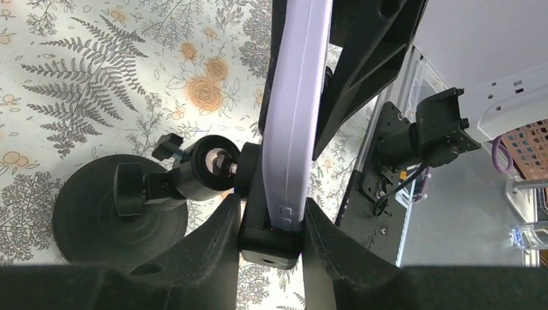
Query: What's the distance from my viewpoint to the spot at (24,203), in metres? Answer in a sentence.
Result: In this image, the depth of the spot at (24,203) is roughly 0.27 metres.
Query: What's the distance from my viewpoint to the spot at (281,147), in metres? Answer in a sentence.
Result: In this image, the depth of the spot at (281,147) is roughly 0.09 metres.
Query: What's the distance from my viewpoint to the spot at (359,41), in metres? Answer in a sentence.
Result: In this image, the depth of the spot at (359,41) is roughly 0.15 metres.
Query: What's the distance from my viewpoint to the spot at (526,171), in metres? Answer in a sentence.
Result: In this image, the depth of the spot at (526,171) is roughly 0.85 metres.
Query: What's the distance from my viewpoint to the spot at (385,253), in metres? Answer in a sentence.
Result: In this image, the depth of the spot at (385,253) is roughly 0.49 metres.
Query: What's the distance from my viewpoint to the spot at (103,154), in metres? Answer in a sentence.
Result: In this image, the depth of the spot at (103,154) is roughly 0.32 metres.
